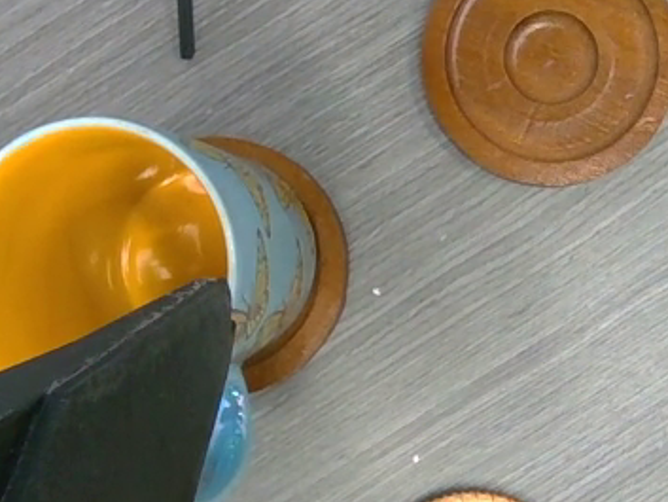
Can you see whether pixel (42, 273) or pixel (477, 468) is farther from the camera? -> Pixel (477, 468)
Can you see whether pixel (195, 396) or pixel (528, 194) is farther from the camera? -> Pixel (528, 194)
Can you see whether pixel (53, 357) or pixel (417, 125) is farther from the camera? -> Pixel (417, 125)
